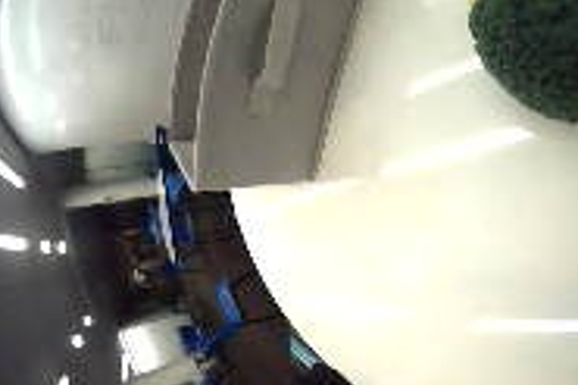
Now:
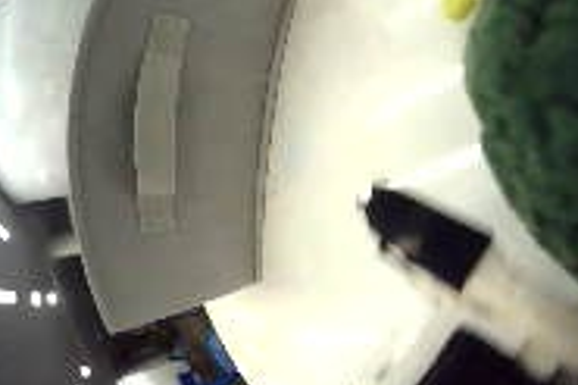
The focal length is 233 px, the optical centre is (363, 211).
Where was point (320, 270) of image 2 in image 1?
[372, 156]
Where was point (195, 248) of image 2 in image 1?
[279, 135]
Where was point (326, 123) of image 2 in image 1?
[390, 59]
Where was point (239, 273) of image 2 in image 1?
[301, 165]
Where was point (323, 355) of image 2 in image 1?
[362, 229]
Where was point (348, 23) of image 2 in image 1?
[409, 1]
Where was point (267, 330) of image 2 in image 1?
[310, 223]
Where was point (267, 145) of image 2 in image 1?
[339, 74]
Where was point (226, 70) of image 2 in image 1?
[323, 17]
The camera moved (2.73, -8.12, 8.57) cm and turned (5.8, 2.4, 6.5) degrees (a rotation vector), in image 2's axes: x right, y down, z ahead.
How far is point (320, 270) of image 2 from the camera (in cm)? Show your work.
In image 1: (372, 156)
Lens distortion: small
Without the rotation = (372, 156) rotated by (-5.8, -2.4, -6.5) degrees = (357, 180)
Disparity in y = 180 - 270 = -90 px
Pixels from centre = 180 - 211 = -31 px
Depth = (focal length · move down - pixels from centre · move ahead) / disparity = (233 · (-8.12) - (-31) · 8.57) / (-90) = (-1891.96 - (-265.67)) / (-90) = -1626.29 / (-90) = 18.1 cm
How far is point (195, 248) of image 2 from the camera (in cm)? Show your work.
In image 1: (279, 135)
Lens distortion: too large to triangulate
Depth by eye ≈ 16.9 cm
